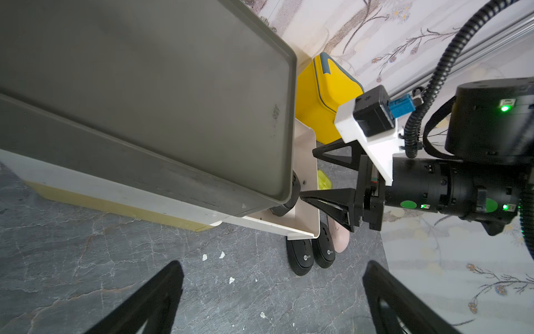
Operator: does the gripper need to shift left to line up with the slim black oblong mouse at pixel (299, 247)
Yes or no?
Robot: no
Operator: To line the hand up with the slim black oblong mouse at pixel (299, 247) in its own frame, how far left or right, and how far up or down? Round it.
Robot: 2 inches right and 9 inches down
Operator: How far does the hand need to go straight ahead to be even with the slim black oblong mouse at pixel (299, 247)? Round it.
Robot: 9 inches
